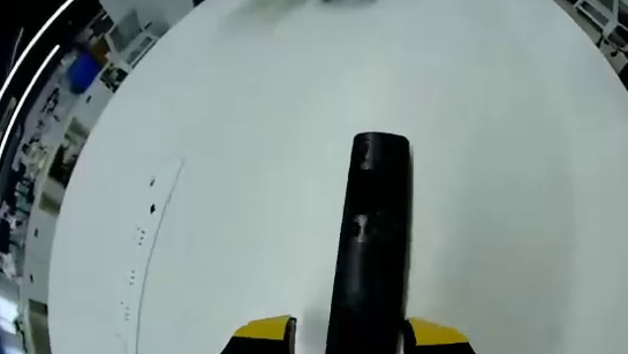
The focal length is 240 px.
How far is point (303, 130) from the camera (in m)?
0.19
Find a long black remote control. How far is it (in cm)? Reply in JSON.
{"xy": [367, 315], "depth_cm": 11.5}
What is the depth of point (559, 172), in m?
0.14
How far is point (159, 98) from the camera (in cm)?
28.4
